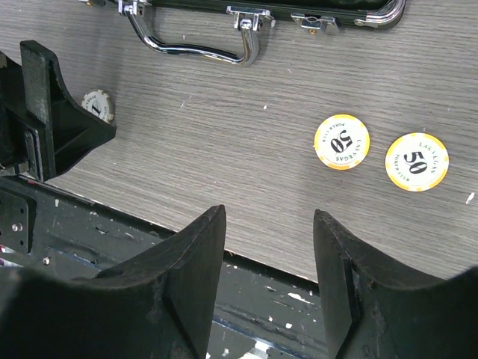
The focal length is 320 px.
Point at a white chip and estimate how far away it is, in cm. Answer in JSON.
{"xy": [417, 161], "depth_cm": 21.8}
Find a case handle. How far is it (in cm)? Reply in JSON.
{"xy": [249, 16], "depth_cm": 21.4}
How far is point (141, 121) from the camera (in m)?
0.300
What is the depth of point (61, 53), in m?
0.324
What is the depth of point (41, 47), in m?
0.201
